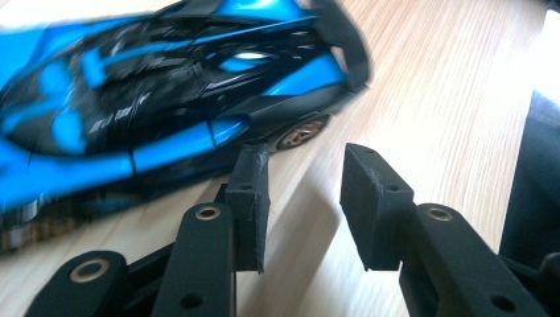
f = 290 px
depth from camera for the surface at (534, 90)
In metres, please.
The camera is 0.163 m from the surface at (534, 90).
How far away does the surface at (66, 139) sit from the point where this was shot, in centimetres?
Close to 8.6 cm.
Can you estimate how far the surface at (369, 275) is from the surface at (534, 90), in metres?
It comes to 0.149 m.
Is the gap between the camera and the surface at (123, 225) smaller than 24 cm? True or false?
true
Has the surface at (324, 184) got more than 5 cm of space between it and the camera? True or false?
true
